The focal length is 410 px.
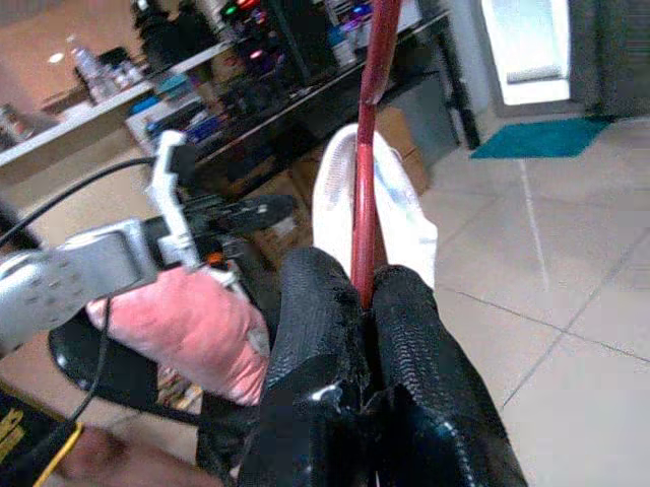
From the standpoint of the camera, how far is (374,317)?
80 millimetres

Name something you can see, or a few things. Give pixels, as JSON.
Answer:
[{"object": "red bar", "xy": [370, 122]}]

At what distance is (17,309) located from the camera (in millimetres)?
286

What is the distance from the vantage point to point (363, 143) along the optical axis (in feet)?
0.344

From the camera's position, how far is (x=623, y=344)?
3.019ft

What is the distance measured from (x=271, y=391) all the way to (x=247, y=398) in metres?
0.835

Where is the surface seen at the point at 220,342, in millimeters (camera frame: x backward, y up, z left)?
(-793, -200, 199)

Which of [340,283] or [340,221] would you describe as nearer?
[340,283]

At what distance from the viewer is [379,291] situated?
0.281 ft

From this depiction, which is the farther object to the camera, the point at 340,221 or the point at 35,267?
the point at 35,267

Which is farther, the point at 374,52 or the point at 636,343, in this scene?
the point at 636,343

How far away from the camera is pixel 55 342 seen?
624mm

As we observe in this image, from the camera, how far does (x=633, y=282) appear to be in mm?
1024

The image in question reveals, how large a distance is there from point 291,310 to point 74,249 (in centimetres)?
30.0

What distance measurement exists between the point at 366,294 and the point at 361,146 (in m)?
0.041

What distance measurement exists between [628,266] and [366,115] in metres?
1.235

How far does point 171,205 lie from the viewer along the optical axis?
0.331 m

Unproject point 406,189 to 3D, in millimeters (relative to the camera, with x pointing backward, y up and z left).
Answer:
(-192, 23, -38)
